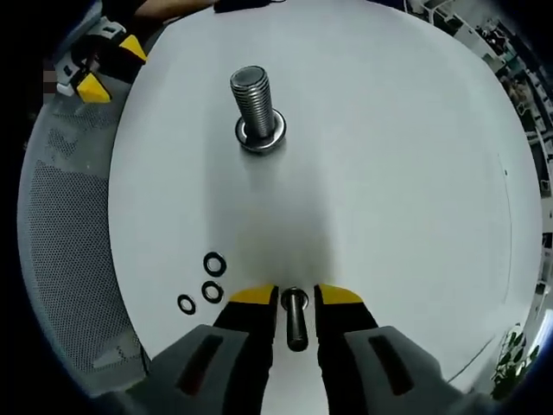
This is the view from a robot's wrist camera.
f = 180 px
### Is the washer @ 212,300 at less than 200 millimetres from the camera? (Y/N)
Y

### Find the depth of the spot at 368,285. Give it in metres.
0.123 metres

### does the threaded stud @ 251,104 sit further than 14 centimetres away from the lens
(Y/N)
N

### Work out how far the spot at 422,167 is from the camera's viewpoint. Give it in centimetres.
13.4 centimetres

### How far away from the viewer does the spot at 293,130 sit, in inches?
5.5 inches

